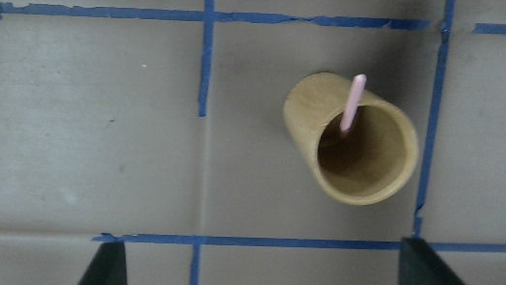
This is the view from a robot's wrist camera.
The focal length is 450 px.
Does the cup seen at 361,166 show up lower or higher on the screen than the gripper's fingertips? higher
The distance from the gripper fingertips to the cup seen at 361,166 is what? about 26.1 centimetres
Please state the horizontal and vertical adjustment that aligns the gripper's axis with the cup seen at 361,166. right 10.7 centimetres, down 3.3 centimetres
